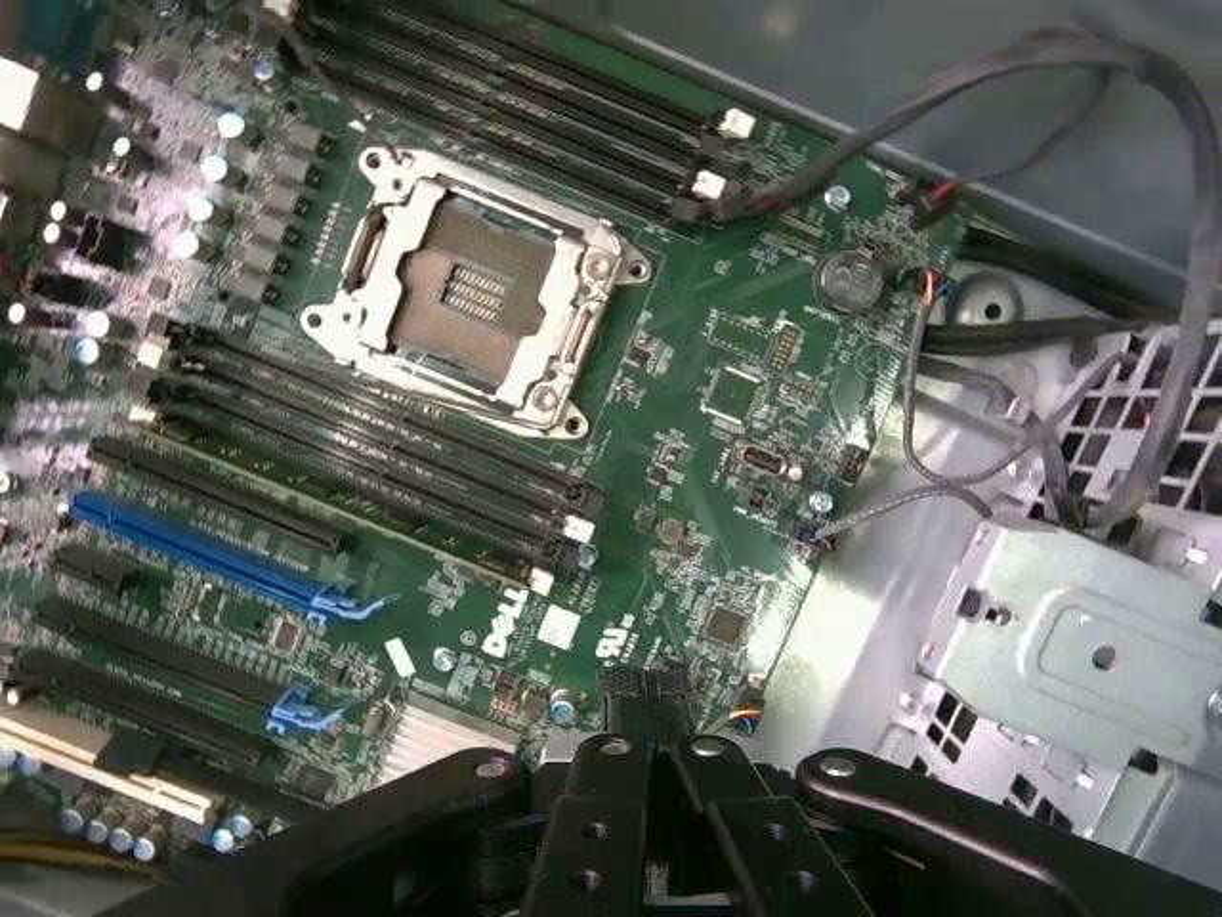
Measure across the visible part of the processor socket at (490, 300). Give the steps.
Real size ≈ 8.5 cm
Edges: (353, 246), (593, 340)
Size in the image = √((593 − 353)² + (340 − 246)²) = 258 px
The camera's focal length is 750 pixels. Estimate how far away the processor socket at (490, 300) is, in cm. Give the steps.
Distance = focal length × real size / size in the image = 750 × 8.5 / 258 = 24.7 cm
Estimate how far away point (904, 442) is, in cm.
24.0
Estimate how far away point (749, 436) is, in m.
0.257
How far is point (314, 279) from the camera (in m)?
0.253
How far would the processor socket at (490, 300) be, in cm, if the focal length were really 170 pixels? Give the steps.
Distance = focal length × real size / size in the image = 170 × 8.5 / 258 = 5.6 cm
